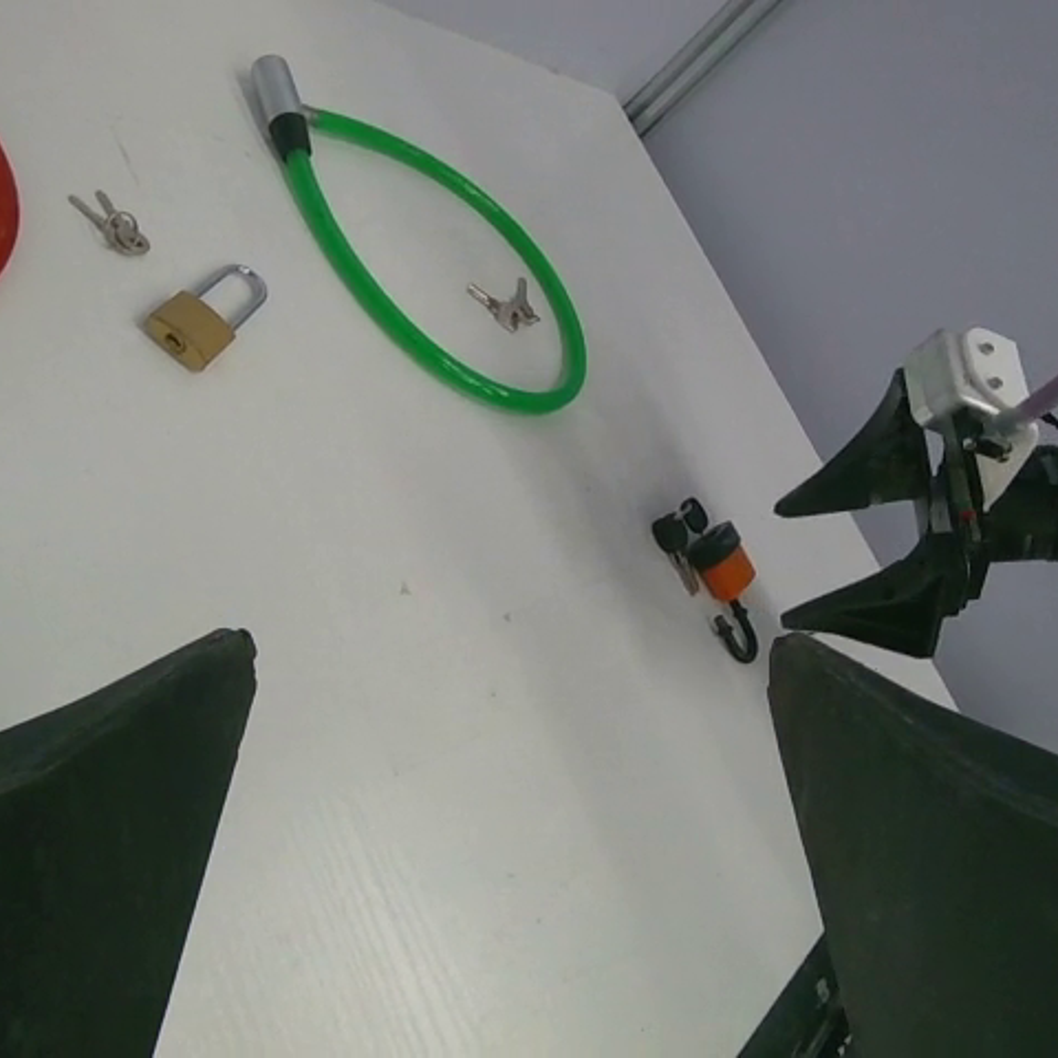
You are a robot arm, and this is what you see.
<question>What's the distance to the small brass padlock from the camera position? Use a full sentence.</question>
<answer>The small brass padlock lies at roughly 36.7 centimeters from the camera.</answer>
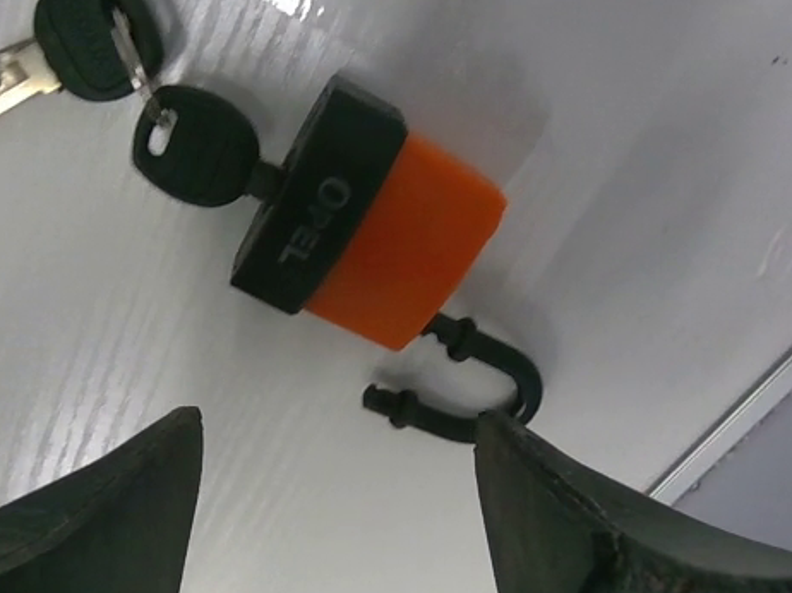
<question>What's the distance to the orange plastic lock cylinder at pixel (434, 213) from the camera position? Use a full sentence.</question>
<answer>The orange plastic lock cylinder at pixel (434, 213) lies at roughly 13.2 centimeters from the camera.</answer>
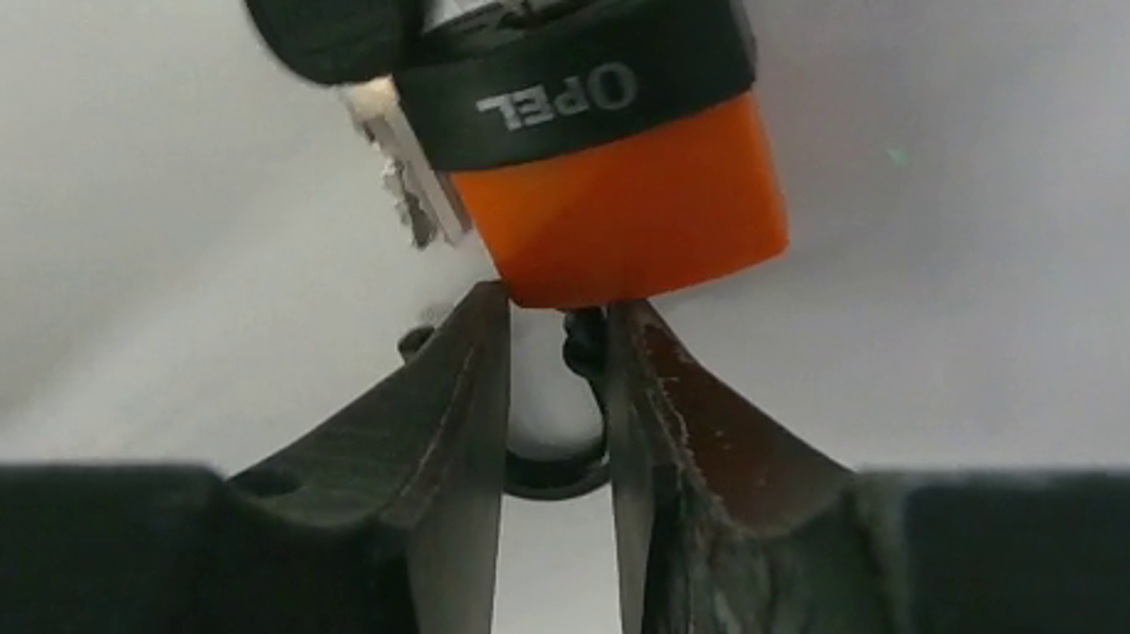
<question>What's the distance to the blocky orange padlock from the camera position? Use a full sentence.</question>
<answer>The blocky orange padlock lies at roughly 12.2 centimeters from the camera.</answer>
